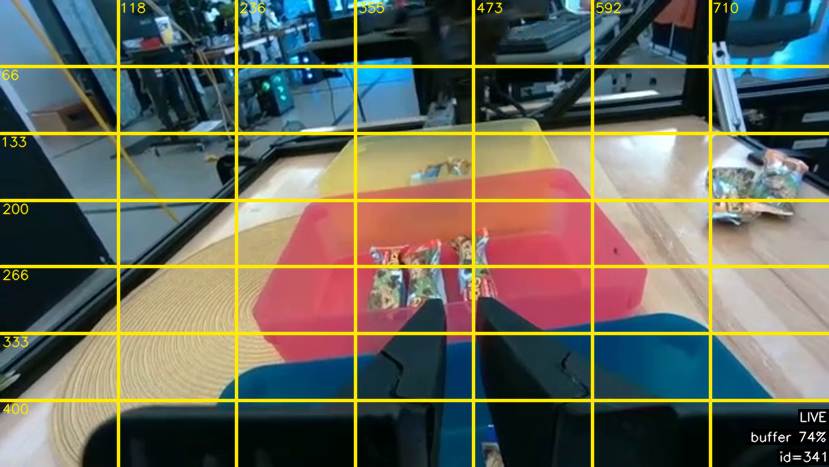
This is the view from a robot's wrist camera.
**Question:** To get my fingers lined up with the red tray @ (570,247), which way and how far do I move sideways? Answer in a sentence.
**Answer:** The off-center distance of the red tray @ (570,247) from the gripper centerline is 0.134 metres to the right.

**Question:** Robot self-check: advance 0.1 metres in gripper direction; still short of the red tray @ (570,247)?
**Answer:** yes

